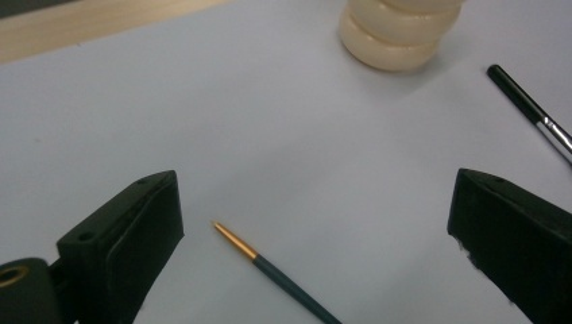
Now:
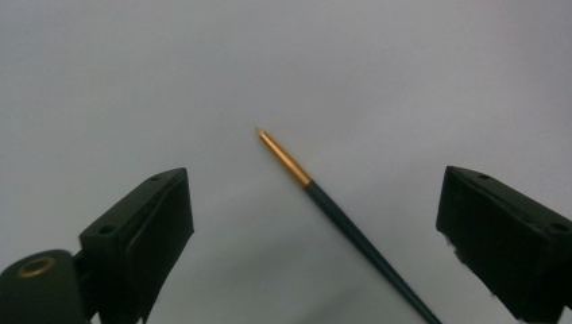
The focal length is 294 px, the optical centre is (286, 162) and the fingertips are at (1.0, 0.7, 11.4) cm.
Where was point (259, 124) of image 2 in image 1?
[214, 218]
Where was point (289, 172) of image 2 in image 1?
[239, 250]
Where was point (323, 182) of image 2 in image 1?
[268, 255]
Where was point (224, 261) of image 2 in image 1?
out of view
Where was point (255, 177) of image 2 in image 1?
[212, 260]
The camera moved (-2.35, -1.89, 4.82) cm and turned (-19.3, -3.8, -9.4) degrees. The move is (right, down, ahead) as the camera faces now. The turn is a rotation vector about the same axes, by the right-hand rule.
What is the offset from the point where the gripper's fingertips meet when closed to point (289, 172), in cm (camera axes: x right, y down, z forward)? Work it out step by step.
Match in image 1: (239, 250)
Lens distortion: small
Without the rotation = (239, 250) rotated by (19.3, 3.8, 9.4) degrees = (255, 142)
Shift in x = 255 - 289 = -34 px
Pixels from centre = 255 - 286 = -31 px
Depth = (focal length × move right - pixels from centre × move ahead) / shift = (294 × (-2.35) - (-31) × 4.82) / (-34) = (-690.9 - (-149.42)) / (-34) = -541.48 / (-34) = 15.9 cm
Right of the camera = (x - centre x) × depth / focal length = (289 - 286) × 15.9 / 294 = 0.2 cm
Down from the camera = (y - centre y) × depth / focal length = (172 - 162) × 15.9 / 294 = 0.5 cm
Offset = (right, down, depth) - fingertips = (0.2, 0.5, 15.9) - (1.0, 0.7, 11.4) = (-0.8, -0.2, 4.5) cm
Would the fingertips close on that exact spot? no
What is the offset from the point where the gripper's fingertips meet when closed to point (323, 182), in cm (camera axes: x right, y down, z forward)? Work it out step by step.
Match in image 1: (268, 255)
Lens distortion: small
Without the rotation = (268, 255) rotated by (19.3, 3.8, 9.4) degrees = (282, 151)
Shift in x = 282 - 323 = -41 px
Pixels from centre = 282 - 286 = -4 px
Depth = (focal length × move right - pixels from centre × move ahead) / shift = (294 × (-2.35) - (-4) × 4.82) / (-41) = (-690.9 - (-19.28)) / (-41) = -671.62 / (-41) = 16.4 cm
Right of the camera = (x - centre x) × depth / focal length = (323 - 286) × 16.4 / 294 = 2.1 cm
Down from the camera = (y - centre y) × depth / focal length = (182 - 162) × 16.4 / 294 = 1.1 cm
Offset = (right, down, depth) - fingertips = (2.1, 1.1, 16.4) - (1.0, 0.7, 11.4) = (1.1, 0.4, 5.0) cm
Would the fingertips close on that exact spot? no
